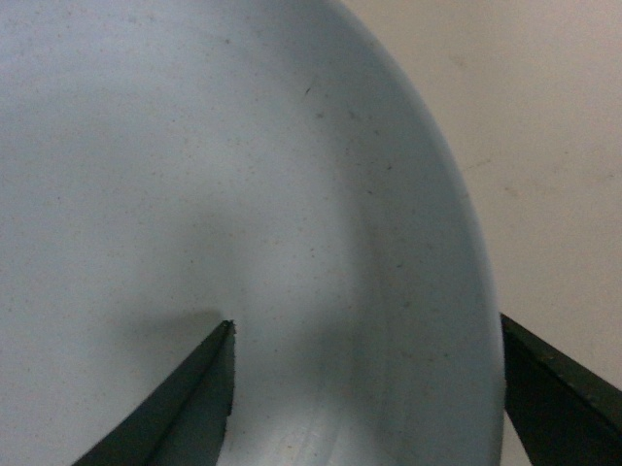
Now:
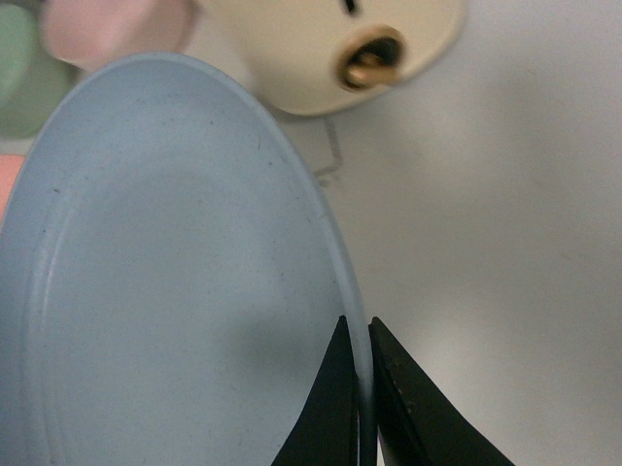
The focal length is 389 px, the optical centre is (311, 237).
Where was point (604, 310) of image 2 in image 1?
[567, 284]
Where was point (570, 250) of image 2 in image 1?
[510, 189]
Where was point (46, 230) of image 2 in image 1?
out of view
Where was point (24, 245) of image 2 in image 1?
out of view
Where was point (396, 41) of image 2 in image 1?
out of view
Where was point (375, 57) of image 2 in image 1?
out of view
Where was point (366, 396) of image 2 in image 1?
on the gripper
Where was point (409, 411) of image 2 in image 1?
on the gripper
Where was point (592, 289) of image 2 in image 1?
[547, 252]
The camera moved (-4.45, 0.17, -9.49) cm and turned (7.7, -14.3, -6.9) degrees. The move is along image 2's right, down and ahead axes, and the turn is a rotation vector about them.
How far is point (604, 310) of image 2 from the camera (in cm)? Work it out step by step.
In image 1: (567, 284)
Lens distortion: small
With the camera's turn undone = (567, 284) rotated by (-7.7, 14.3, 6.9) degrees = (738, 403)
Disparity in x = 738 - 604 = 134 px
Pixels from centre = 738 - 311 = 427 px
Depth = (focal length × move right - pixels from centre × move ahead) / disparity = (389 × (-4.45) - 427 × (-9.49)) / 134 = (-1731.05 - (-4052.23)) / 134 = 2321.18 / 134 = 17.3 cm
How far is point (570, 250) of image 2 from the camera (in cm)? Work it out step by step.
In image 1: (510, 189)
Lens distortion: small
With the camera's turn undone = (510, 189) rotated by (-7.7, 14.3, 6.9) degrees = (655, 273)
Disparity in x = 655 - 570 = 85 px
Pixels from centre = 655 - 311 = 344 px
Depth = (focal length × move right - pixels from centre × move ahead) / disparity = (389 × (-4.45) - 344 × (-9.49)) / 85 = (-1731.05 - (-3264.56)) / 85 = 1533.51 / 85 = 18.0 cm
